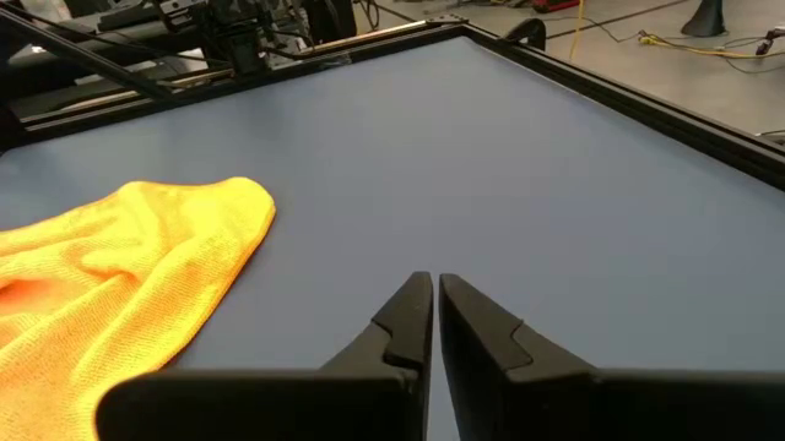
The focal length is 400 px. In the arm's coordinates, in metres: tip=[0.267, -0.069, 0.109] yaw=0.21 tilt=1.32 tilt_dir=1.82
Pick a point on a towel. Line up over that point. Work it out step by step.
Towel: at (111, 270)
Spot straight below the gripper: below the picture
Error right in the picture ≈ -0.254 m
Error up in the picture ≈ 0.156 m
Picture right, in the arm's axes = (cos(yaw), sin(yaw)) = (cos(0.21), sin(0.21)) = (0.978, 0.208)
Picture up, in the arm's axes = (-sin(yaw), cos(yaw)) = (-0.208, 0.978)
Move = error right · picture right + error up · picture up = -0.254 · (0.978, 0.208) + 0.156 · (-0.208, 0.978) = (-0.281, 0.100) m
Goal = tip + move = (0.267, -0.069) + (-0.281, 0.100) = (-0.014, 0.031) m
Distance to move = √((-0.281)² + 0.100²) = 0.298 m
Lined up before the move (within 0.02 m)? 0.298 ≥ 0.02, so no
